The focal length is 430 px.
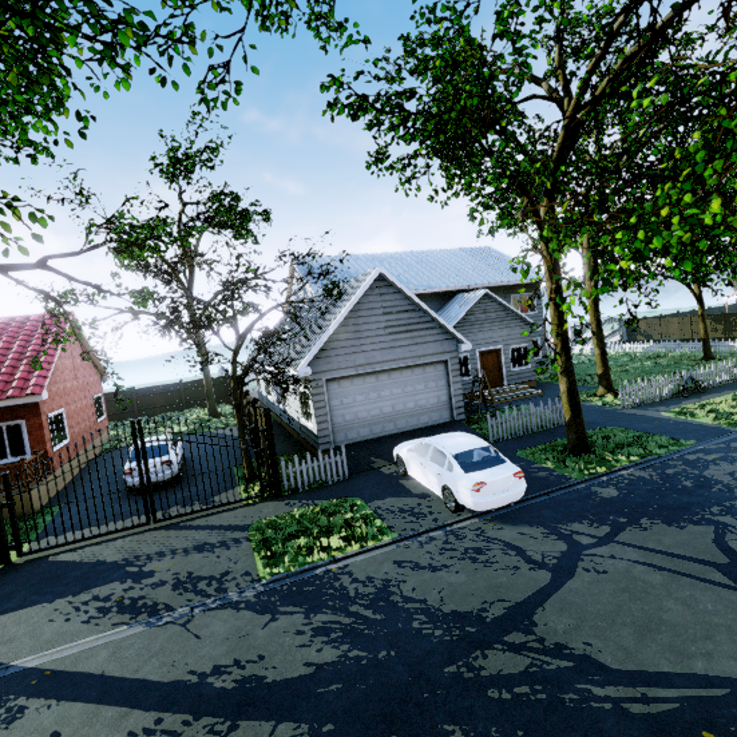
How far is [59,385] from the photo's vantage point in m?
17.4

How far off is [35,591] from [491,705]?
932 centimetres

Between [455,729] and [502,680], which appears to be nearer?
[455,729]

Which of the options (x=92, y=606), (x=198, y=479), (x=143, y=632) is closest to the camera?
(x=143, y=632)

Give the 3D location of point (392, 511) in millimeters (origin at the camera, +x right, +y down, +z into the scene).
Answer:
(609, 3601, 10892)

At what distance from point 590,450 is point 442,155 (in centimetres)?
1008

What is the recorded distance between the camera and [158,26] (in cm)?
450

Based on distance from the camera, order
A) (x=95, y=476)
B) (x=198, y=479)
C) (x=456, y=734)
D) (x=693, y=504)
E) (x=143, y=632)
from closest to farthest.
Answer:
1. (x=456, y=734)
2. (x=143, y=632)
3. (x=693, y=504)
4. (x=198, y=479)
5. (x=95, y=476)

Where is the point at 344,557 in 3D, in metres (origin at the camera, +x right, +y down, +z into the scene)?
(-0.50, 3.96, 9.09)

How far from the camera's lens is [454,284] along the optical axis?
84.0 feet

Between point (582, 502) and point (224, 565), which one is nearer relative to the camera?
point (224, 565)

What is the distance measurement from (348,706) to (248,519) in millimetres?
6586

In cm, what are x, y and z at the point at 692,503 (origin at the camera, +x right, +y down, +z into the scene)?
(711, 296, 953)

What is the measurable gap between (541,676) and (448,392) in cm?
1183

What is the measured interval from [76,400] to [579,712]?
70.3 feet

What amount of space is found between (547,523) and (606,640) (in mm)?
3490

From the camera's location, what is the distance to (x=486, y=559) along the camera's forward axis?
8.36 m

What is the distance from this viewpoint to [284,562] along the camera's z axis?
362 inches

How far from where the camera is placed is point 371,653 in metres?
6.32

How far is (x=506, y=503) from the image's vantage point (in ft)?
32.7

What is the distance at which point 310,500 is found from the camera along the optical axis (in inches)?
477

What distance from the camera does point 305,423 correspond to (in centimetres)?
1665

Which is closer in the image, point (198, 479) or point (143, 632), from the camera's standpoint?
point (143, 632)
